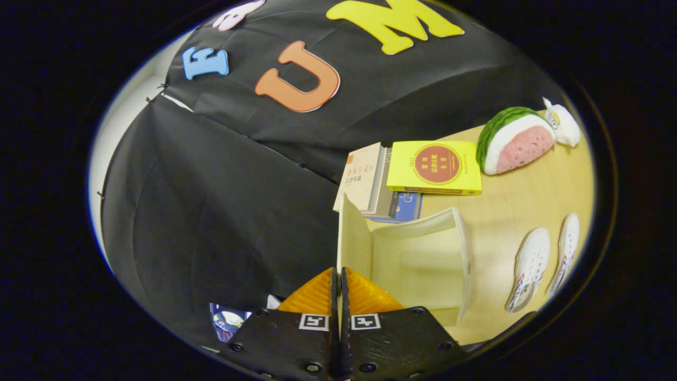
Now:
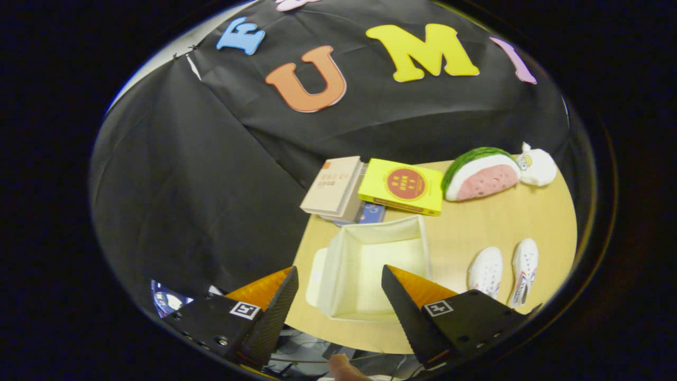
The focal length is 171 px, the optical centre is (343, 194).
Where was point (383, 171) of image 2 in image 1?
[409, 154]
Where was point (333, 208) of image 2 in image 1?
[364, 206]
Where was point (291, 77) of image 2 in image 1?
[279, 82]
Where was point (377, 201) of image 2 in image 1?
[410, 189]
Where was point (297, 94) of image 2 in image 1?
[293, 96]
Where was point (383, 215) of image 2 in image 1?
[419, 202]
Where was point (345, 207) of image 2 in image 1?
[377, 202]
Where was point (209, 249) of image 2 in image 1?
[259, 262]
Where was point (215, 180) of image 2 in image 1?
[247, 198]
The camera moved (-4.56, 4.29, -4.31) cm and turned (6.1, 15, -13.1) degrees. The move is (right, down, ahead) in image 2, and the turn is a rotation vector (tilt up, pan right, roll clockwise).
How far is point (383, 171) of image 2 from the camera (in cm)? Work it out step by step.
In image 1: (409, 154)
Lens distortion: too large to triangulate
Depth ≈ 56.3 cm
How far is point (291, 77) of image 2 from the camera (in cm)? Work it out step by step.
In image 1: (279, 82)
Lens distortion: too large to triangulate
Depth ≈ 50.5 cm
